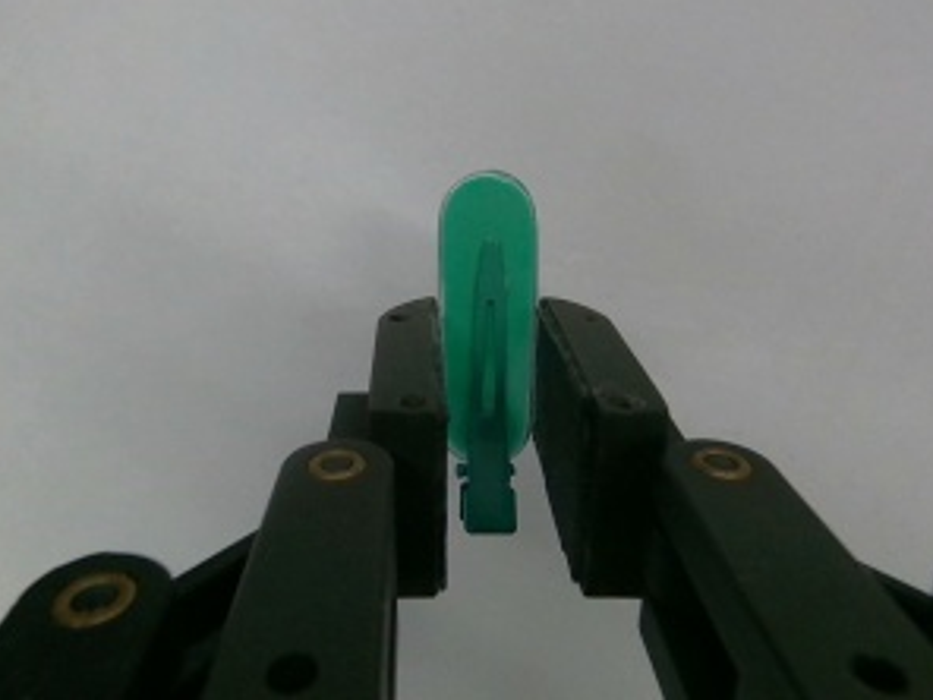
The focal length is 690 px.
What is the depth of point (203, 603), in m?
0.06
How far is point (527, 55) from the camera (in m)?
0.15
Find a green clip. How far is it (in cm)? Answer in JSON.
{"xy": [486, 219], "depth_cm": 9.3}
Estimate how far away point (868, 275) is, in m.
0.14
